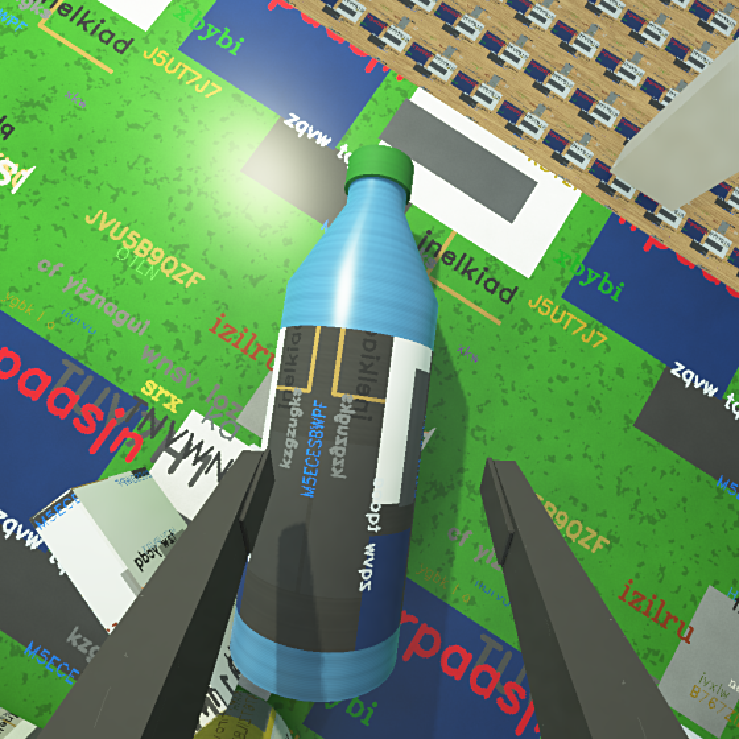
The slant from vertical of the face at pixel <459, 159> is 90°.
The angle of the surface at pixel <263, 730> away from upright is 0°.
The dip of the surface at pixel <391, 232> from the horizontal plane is 33°.
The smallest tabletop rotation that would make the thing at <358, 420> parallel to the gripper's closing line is 84°.
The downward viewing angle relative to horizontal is 84°.
